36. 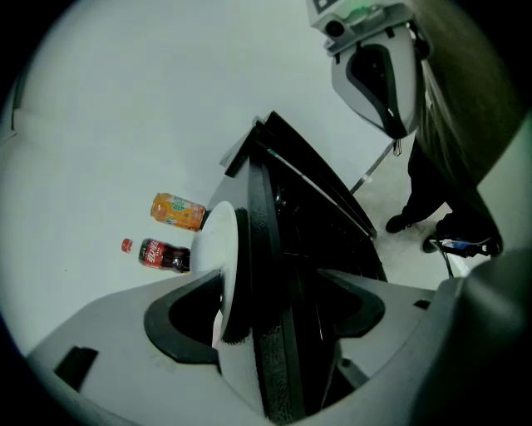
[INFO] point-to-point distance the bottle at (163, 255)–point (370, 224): 85.7 centimetres
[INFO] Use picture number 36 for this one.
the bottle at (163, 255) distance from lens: 20.2 centimetres
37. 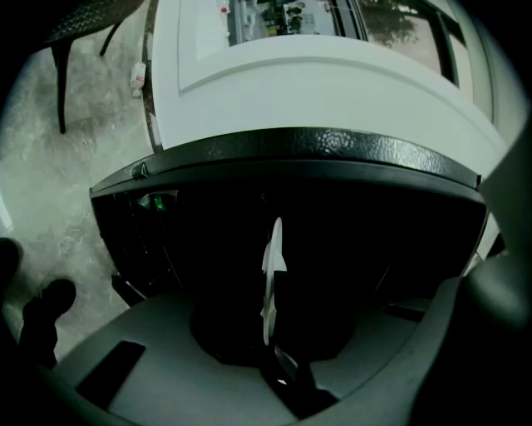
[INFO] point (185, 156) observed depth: 8.8 centimetres
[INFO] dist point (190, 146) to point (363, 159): 12.9 centimetres
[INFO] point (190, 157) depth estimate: 8.8 centimetres
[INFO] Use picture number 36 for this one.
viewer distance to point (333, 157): 67.4 centimetres
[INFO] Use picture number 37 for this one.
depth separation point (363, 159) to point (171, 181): 3.2 centimetres
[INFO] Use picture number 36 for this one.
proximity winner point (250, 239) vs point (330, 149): point (250, 239)
